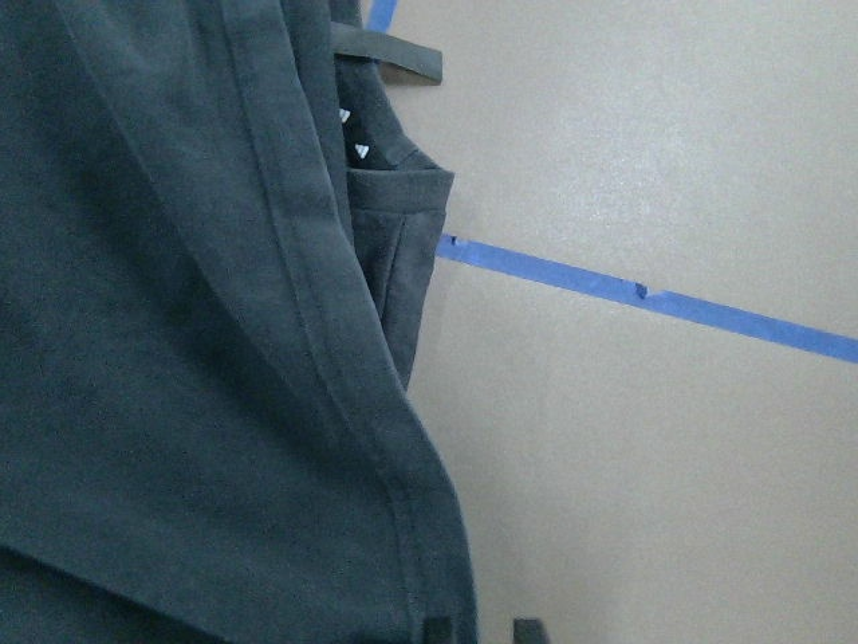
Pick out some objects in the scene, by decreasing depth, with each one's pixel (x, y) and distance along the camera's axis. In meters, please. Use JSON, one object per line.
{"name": "blue tape", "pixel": [523, 266], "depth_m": 0.242}
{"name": "dark gray cloth garment", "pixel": [219, 234], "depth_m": 0.215}

